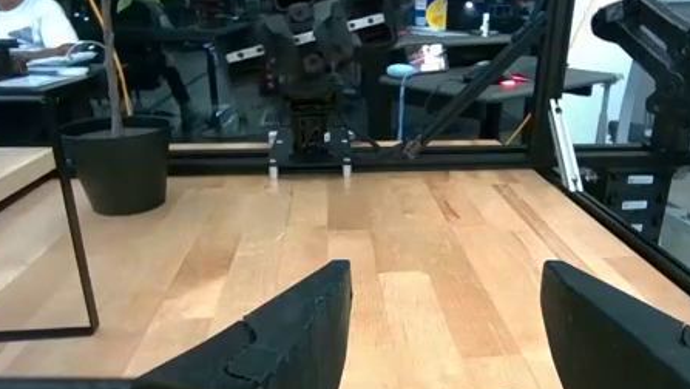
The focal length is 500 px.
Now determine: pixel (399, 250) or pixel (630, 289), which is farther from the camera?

pixel (399, 250)

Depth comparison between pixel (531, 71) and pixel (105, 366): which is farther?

pixel (531, 71)

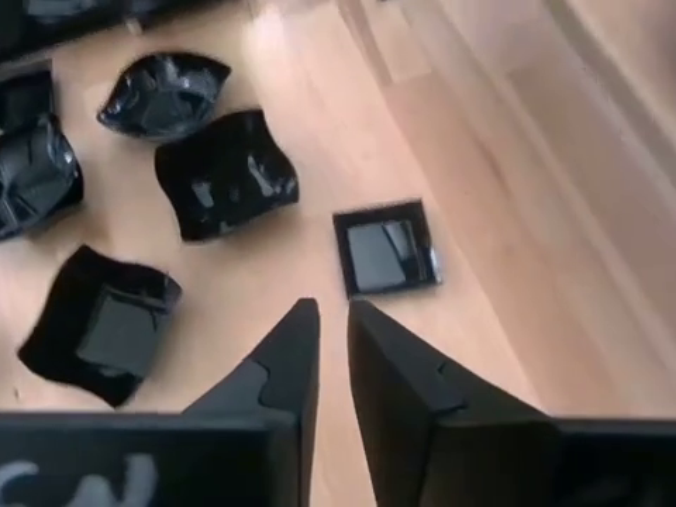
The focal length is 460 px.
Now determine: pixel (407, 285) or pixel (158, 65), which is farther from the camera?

pixel (158, 65)

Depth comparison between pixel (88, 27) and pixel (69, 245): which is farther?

pixel (88, 27)

